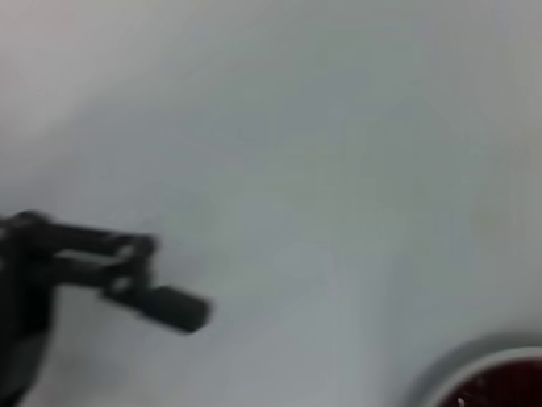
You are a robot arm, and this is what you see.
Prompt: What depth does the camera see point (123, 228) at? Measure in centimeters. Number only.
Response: 34.8

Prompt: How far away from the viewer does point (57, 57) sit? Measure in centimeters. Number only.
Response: 37.2

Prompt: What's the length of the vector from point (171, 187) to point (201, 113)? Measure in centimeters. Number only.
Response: 3.5

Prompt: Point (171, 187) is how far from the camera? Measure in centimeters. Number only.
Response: 34.7

